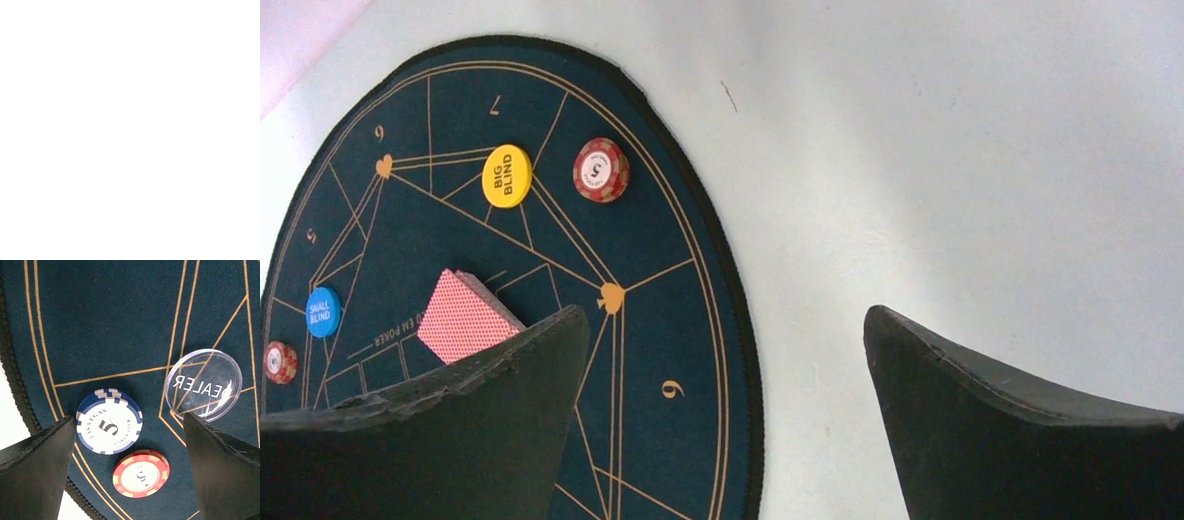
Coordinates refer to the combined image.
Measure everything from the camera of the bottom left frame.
<question>Work out how far left or right the red chip at pixel (x=141, y=473) is from the claw.</question>
<answer>0.4 inches right</answer>
